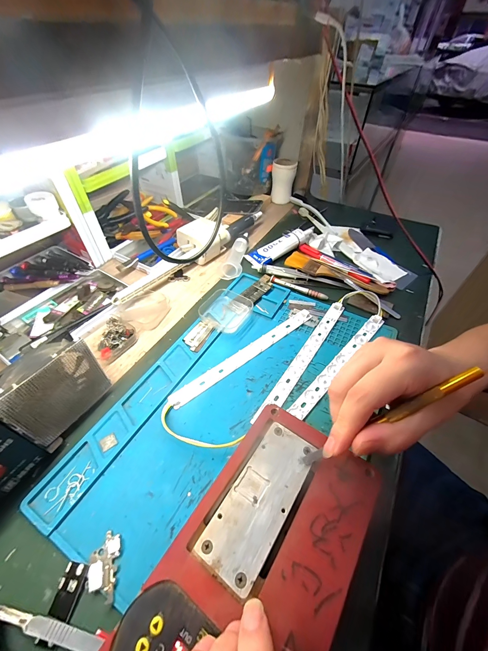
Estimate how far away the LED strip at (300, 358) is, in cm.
33.4
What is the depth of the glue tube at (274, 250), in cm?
48.4
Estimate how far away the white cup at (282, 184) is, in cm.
61.6
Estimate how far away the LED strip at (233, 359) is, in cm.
33.6
